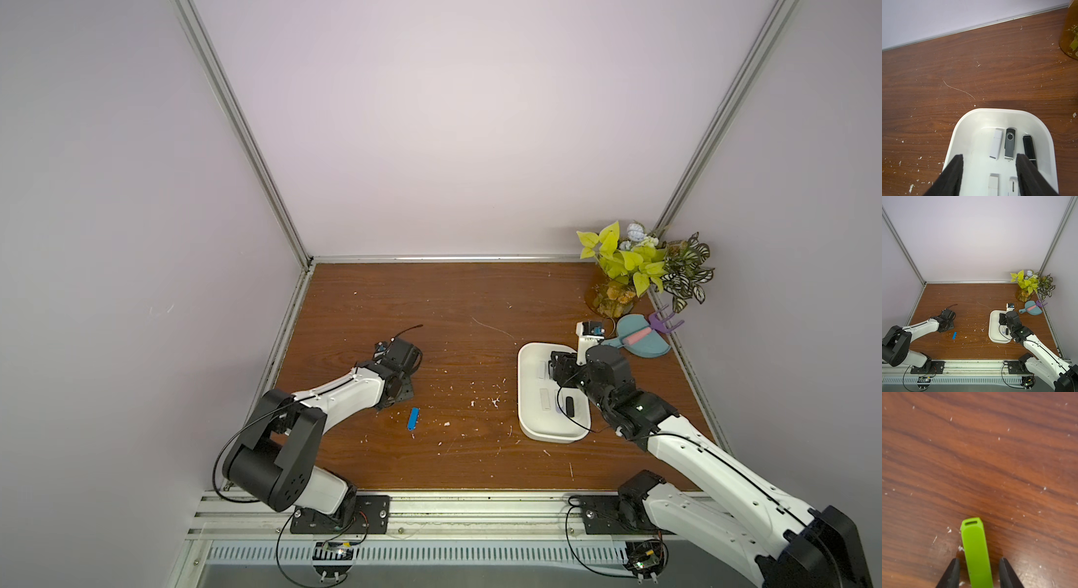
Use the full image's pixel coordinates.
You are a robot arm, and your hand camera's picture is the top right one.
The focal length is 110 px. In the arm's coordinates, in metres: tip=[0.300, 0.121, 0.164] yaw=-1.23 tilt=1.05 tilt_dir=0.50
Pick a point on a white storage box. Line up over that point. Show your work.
White storage box: at (958, 125)
Going straight down, the gripper lands at: (1005, 167)
Gap right in the image ≈ -0.075 m
Gap up in the image ≈ 0.064 m
Image right, in the arm's axes = (cos(yaw), sin(yaw)) = (cos(-1.23), sin(-1.23)) = (0.334, -0.942)
Image up, in the arm's axes = (-sin(yaw), cos(yaw)) = (0.942, 0.334)
Move = gap right · image right + gap up · image up = -0.075 · (0.334, -0.942) + 0.064 · (0.942, 0.334) = (0.035, 0.092) m
Target = tip + move = (0.300, 0.121) + (0.035, 0.092) = (0.335, 0.213) m
Distance to move = √(0.035² + 0.092²) = 0.098 m
Lined up already (within 0.02 m)? 0.098 ≥ 0.02, so no
